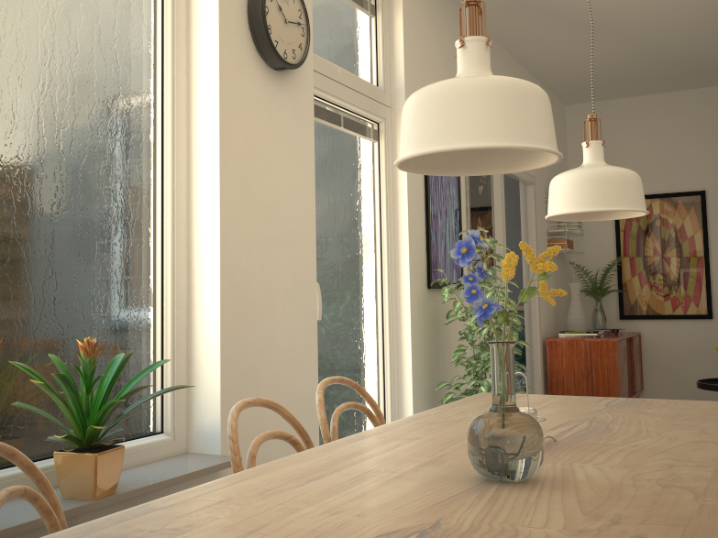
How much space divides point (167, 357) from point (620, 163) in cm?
589

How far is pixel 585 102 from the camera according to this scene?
7739 mm

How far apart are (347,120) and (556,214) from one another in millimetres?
2239

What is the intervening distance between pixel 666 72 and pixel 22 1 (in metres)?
5.79

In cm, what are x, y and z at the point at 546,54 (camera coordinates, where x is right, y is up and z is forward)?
(143, 164, 619)

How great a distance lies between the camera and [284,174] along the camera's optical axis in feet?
10.5

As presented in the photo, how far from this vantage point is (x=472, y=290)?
1.27m

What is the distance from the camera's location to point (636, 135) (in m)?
7.56

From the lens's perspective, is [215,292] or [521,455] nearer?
[521,455]

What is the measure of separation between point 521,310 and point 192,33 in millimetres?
5647

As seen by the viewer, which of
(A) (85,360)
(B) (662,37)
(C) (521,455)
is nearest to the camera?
(C) (521,455)

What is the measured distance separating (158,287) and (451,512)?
1882 millimetres

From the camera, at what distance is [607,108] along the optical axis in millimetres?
7682

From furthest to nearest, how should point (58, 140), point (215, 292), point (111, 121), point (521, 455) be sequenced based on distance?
point (215, 292)
point (111, 121)
point (58, 140)
point (521, 455)

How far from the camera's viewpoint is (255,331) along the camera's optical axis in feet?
9.74

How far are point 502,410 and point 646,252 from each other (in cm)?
667

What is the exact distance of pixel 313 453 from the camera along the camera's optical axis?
1513 millimetres

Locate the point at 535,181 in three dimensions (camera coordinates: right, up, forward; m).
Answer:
(1.45, 0.72, 6.70)

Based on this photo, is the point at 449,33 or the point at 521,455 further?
the point at 449,33

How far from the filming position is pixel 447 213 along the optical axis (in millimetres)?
4769

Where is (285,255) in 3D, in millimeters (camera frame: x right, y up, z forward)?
(-287, 54, 3173)

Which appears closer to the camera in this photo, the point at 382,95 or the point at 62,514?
the point at 62,514

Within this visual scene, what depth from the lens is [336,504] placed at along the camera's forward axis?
1.13 metres
